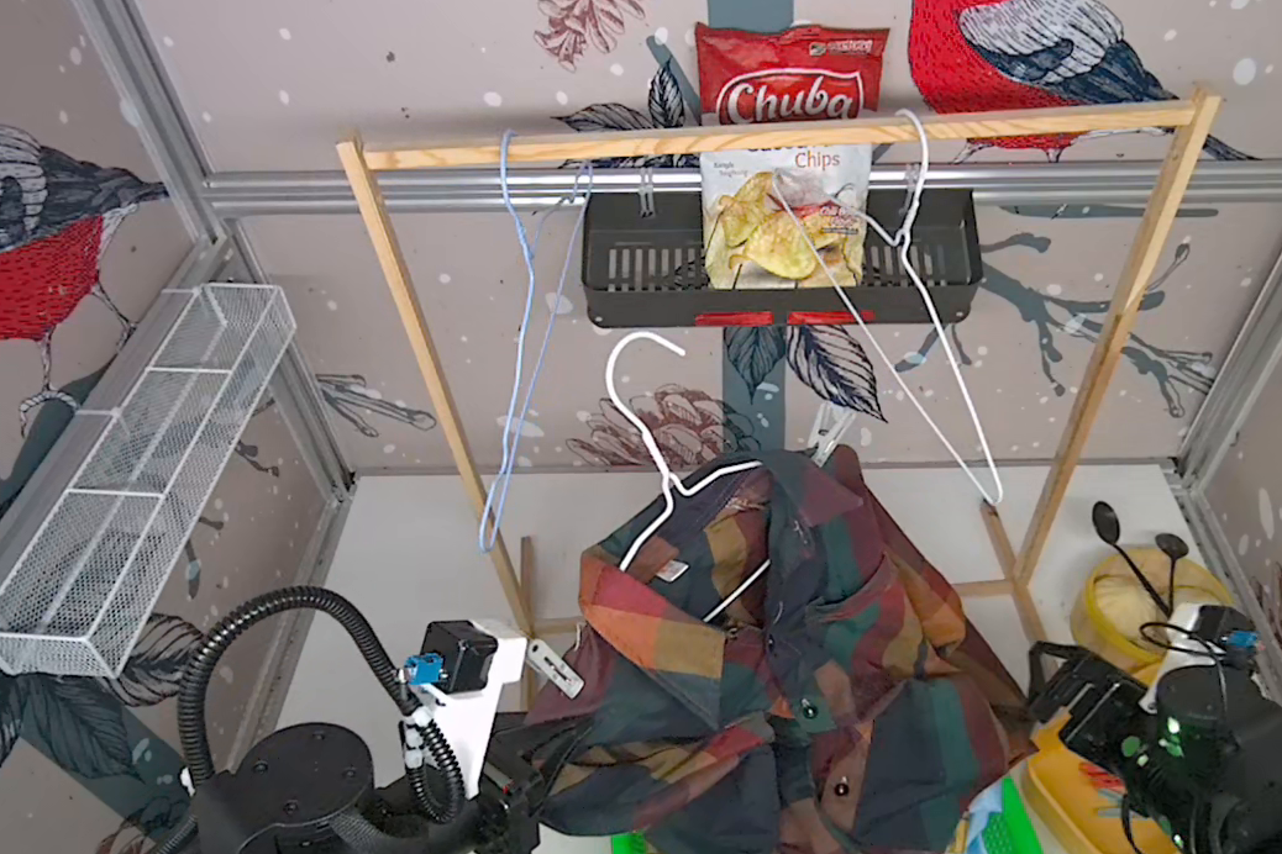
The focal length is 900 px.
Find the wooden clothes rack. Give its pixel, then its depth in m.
(499, 544), 0.943 m
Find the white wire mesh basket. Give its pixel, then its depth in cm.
(104, 521), 76.3 cm
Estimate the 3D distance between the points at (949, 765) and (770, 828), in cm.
15.7
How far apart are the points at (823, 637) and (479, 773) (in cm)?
34.4
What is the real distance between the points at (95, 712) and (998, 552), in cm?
98.1
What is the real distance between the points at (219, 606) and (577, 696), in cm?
65.4
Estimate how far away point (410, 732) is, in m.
0.46
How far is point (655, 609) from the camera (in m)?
0.57
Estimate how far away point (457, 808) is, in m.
0.46
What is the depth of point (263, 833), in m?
0.38
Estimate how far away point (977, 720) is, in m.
0.79
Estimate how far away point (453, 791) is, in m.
0.46
